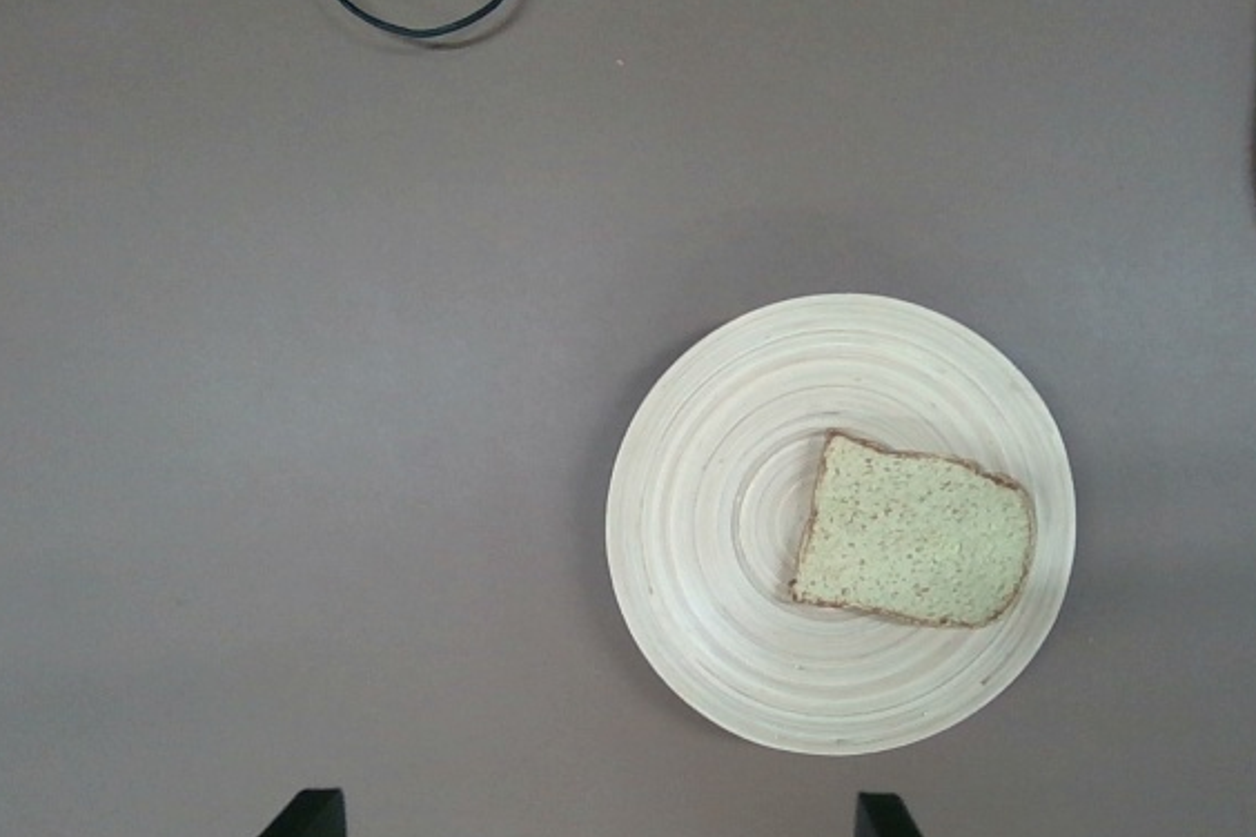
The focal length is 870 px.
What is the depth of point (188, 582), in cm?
61.5
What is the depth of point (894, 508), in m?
0.562
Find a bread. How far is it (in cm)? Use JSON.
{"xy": [916, 562], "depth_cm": 56.2}
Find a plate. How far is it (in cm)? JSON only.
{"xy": [715, 553], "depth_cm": 58.7}
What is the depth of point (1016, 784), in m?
0.610
